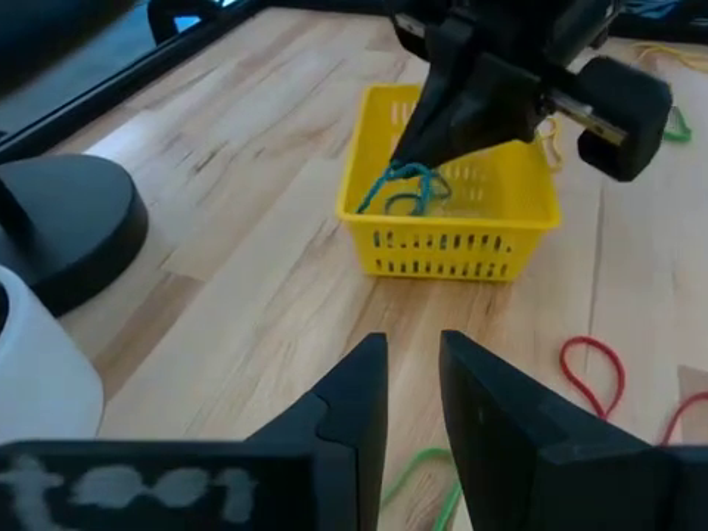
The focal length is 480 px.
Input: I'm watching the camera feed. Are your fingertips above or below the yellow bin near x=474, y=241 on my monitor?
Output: below
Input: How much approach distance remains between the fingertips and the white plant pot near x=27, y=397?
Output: 6.2 cm
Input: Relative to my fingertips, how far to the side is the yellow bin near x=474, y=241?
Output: 4.3 cm to the right
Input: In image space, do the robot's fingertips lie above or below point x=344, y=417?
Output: above
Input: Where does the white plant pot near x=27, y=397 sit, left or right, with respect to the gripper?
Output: left
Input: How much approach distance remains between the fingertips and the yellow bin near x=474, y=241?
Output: 14.7 cm
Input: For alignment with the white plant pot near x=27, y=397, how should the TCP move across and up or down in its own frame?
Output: 14.7 cm to the left; 5.6 cm down
